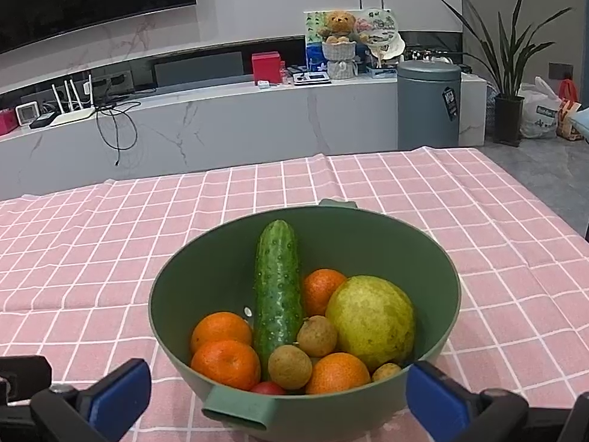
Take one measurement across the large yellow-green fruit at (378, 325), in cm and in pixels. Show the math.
Physical size ≈ 6.7 cm
Edges: (333, 292), (413, 350)
Apparent size = √((413 − 333)² + (350 − 292)²) = 99 px
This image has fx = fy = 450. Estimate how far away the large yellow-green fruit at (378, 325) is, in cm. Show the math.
Distance = focal length × physical size / apparent size = 450 × 6.7 / 99 = 30.5 cm
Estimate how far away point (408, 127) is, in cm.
162.5
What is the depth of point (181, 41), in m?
1.792
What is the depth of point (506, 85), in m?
1.782
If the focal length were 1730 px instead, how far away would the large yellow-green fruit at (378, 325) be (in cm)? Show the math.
Distance = focal length × physical size / apparent size = 1730 × 6.7 / 99 = 117.1 cm
